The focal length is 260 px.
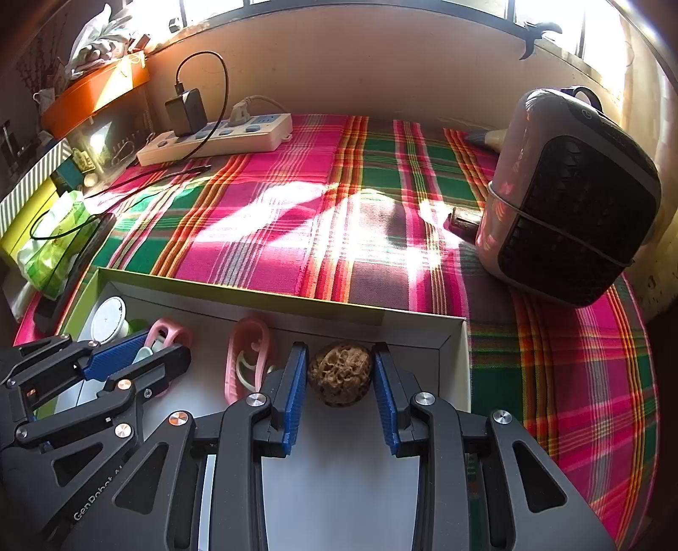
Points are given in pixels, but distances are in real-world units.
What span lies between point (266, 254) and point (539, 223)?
0.172m

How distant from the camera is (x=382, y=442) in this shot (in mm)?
106

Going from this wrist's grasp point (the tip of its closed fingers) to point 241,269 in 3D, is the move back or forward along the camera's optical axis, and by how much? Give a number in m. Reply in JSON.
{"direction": "forward", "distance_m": 0.039}

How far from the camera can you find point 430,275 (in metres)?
0.162

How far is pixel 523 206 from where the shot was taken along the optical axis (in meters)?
0.106

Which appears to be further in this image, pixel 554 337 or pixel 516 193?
pixel 554 337

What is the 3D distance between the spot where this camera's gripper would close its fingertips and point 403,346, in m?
0.034

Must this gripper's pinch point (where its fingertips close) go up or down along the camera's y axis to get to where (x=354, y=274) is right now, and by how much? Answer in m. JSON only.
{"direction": "up", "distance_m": 0.043}

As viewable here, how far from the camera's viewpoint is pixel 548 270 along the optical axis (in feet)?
0.395

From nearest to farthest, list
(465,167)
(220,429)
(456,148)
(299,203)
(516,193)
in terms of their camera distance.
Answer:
1. (220,429)
2. (516,193)
3. (299,203)
4. (465,167)
5. (456,148)

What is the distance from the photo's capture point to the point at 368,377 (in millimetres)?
104

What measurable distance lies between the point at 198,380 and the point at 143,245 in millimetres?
149

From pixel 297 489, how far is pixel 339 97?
0.463m

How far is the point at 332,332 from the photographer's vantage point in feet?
0.433

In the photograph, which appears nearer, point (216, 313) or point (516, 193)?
point (516, 193)

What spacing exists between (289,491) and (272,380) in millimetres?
62

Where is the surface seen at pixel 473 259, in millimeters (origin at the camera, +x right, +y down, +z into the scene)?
(98, -18, 168)

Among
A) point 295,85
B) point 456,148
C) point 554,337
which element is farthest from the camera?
point 295,85

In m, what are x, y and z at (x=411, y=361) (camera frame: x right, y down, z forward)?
(0.039, 0.040, 0.128)

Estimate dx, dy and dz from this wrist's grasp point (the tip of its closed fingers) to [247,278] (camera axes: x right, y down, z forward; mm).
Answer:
(-60, -40, 35)

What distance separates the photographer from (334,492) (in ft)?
0.303

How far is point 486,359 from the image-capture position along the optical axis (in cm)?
12.8

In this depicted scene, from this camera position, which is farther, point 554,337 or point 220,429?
point 554,337

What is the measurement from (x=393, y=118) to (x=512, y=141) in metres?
0.310

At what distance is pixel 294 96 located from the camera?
346mm

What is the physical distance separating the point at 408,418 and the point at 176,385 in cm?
12.5

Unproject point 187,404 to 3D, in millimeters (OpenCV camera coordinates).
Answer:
(-82, 66, 115)
